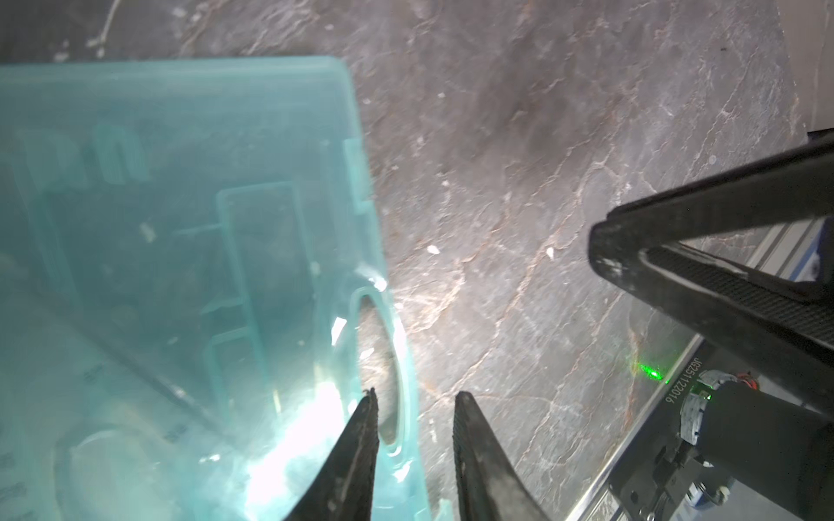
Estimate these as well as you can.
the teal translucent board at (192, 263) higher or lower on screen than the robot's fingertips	higher
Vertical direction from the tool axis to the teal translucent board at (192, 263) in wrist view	up
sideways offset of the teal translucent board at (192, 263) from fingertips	left 3in
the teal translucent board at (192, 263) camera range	4in
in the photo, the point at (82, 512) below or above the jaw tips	below
